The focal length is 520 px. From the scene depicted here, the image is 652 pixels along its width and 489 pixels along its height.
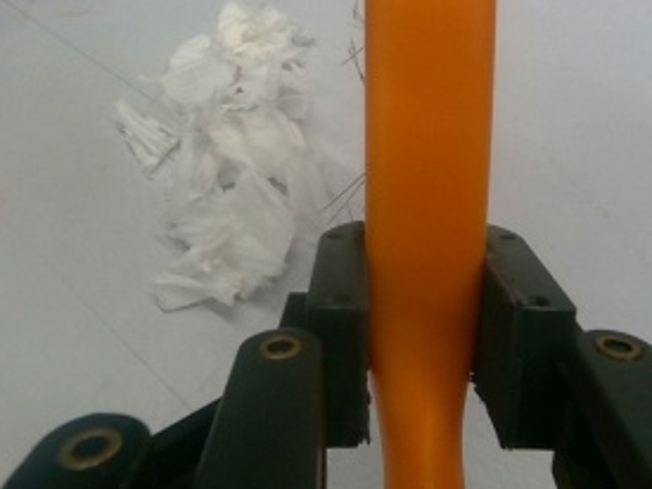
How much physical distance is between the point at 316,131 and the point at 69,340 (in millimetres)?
139

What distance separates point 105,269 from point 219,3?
184mm

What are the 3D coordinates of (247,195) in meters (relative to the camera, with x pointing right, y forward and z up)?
(-0.033, 0.228, 0.021)

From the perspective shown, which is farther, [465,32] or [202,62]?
[202,62]

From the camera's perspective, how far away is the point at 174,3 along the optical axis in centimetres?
32.5

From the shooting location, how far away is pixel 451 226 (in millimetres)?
85

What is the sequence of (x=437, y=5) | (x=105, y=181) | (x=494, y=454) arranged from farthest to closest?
(x=105, y=181) → (x=494, y=454) → (x=437, y=5)

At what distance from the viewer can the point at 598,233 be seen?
0.201 m

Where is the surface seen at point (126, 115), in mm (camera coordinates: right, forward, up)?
(-103, 277, 67)

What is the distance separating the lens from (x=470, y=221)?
8.5 centimetres

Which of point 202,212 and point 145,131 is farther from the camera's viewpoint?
point 145,131

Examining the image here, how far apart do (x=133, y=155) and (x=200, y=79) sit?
0.056m

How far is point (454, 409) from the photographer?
0.093m

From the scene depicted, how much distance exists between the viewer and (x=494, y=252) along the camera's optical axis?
0.091 metres

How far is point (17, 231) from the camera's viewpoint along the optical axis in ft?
0.811

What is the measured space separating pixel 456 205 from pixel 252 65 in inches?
8.89

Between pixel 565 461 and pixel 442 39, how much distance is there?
66 mm

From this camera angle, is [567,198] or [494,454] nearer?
[494,454]

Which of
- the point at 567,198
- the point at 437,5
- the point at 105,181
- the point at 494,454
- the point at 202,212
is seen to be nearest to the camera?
the point at 437,5

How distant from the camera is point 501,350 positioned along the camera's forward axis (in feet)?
0.256

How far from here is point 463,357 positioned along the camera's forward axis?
91 millimetres

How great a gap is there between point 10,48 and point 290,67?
0.582ft

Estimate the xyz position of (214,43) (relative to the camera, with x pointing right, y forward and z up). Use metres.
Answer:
(-0.062, 0.295, 0.113)
